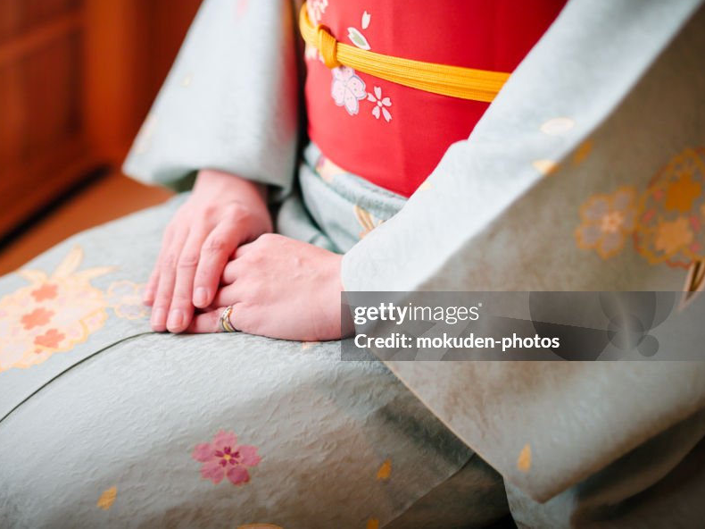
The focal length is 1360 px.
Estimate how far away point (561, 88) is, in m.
1.358
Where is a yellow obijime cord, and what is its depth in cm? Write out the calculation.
Position in the image: (403, 66)
Edges: (302, 38), (498, 92)
Size in pixels = sqrt((498 - 302)^2 + (92 - 38)^2) = 203 px
True size ≈ 22.0 cm
Depth = focal length * true size / size in pixels = 1360 * 22.0 / 203 = 147.4 cm
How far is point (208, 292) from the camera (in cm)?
158.1
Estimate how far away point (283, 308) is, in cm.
153.0
